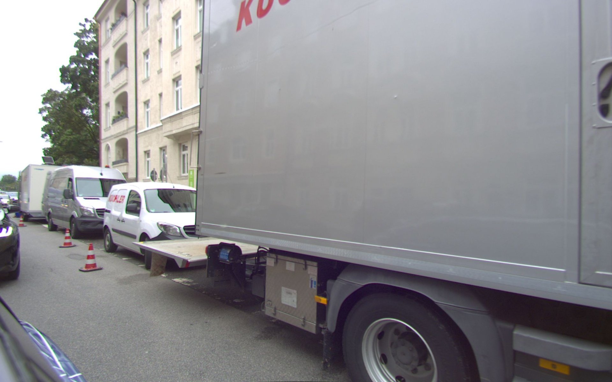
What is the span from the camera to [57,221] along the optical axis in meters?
11.8

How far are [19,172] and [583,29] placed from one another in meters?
25.1

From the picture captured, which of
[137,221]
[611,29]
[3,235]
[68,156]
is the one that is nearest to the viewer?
[611,29]

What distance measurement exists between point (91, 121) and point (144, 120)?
93.2 feet

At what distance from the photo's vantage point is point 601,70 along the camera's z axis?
4.43ft

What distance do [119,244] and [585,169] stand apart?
8.33 metres

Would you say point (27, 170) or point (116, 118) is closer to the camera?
point (27, 170)

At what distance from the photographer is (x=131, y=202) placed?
7.26m

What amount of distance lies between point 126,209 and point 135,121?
21.1m

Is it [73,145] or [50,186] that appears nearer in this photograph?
[50,186]

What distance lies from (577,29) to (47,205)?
54.6 ft

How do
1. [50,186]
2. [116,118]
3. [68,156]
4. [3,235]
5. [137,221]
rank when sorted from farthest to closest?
[68,156] > [116,118] > [50,186] > [137,221] > [3,235]

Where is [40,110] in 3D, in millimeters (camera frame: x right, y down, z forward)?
(-32338, -9518, 39371)

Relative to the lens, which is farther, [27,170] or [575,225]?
[27,170]

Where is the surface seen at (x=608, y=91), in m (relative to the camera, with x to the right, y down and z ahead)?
(1.30, -0.40, 1.34)

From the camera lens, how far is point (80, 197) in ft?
34.9

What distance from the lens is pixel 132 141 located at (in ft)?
82.3

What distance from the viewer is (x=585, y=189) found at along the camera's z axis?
4.50 feet

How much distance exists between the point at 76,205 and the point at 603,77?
12.5m

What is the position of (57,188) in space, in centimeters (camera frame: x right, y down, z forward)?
(-968, -5, 1264)

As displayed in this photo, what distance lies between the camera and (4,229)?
523 cm

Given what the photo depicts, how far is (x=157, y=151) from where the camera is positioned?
21.7 meters

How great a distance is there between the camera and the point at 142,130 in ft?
77.7
